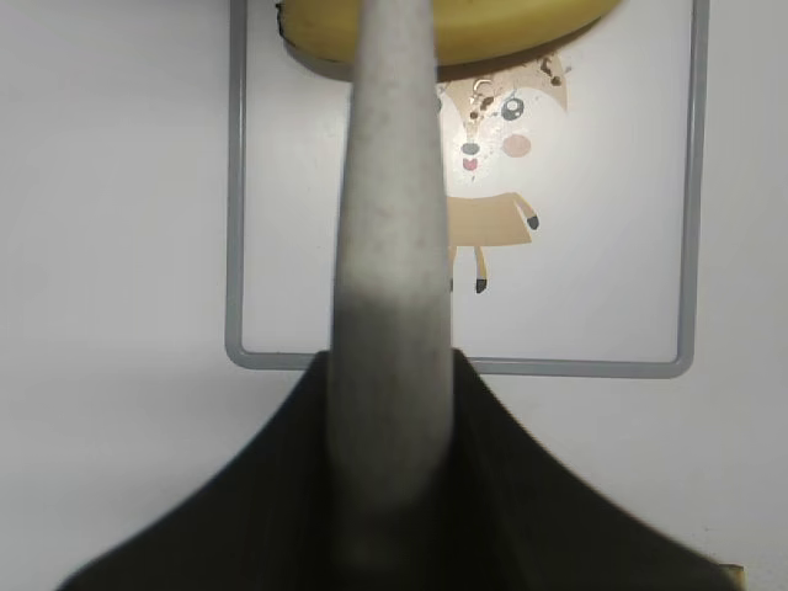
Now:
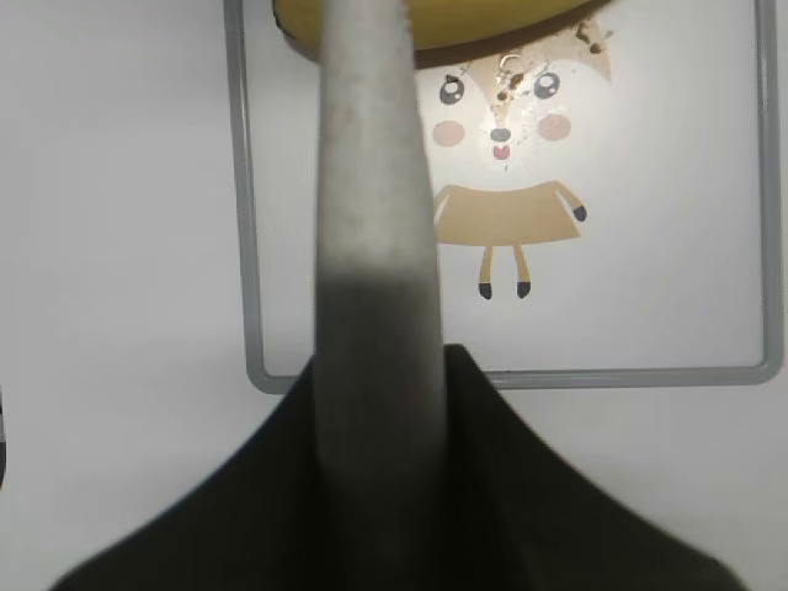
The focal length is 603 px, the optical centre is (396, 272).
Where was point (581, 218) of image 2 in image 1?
[534, 226]
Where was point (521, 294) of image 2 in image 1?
[478, 290]
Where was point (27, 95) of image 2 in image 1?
[33, 73]
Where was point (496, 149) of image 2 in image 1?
[466, 161]
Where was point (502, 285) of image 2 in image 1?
[463, 280]
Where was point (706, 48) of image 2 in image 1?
[647, 90]
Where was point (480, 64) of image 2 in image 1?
[457, 85]
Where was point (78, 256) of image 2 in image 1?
[71, 228]
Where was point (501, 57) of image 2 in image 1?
[476, 81]
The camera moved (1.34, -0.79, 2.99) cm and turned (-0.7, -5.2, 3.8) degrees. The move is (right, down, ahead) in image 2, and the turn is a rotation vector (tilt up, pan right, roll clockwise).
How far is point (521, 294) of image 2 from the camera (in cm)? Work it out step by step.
In image 1: (478, 290)
Lens distortion: small
Corrected for the turn = (478, 290) rotated by (0.7, 5.2, -3.8) degrees = (535, 275)
Disparity in y = 275 - 294 = -19 px
Pixels from centre = 275 - 272 = 3 px
Depth = (focal length × move down - pixels from centre × move ahead) / disparity = (603 × (-0.79) - 3 × 2.99) / (-19) = (-476.37 - 8.97) / (-19) = -485.34 / (-19) = 25.5 cm
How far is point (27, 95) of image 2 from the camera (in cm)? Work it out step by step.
In image 1: (33, 73)
Lens distortion: small
Corrected for the turn = (33, 73) rotated by (0.7, 5.2, -3.8) degrees = (91, 96)
Disparity in x = 91 - 27 = 64 px
Pixels from centre = 91 - 396 = -305 px
Depth = (focal length × move right - pixels from centre × move ahead) / disparity = (603 × 1.34 - (-305) × 2.99) / 64 = (808.02 - (-911.95)) / 64 = 1719.97 / 64 = 26.9 cm
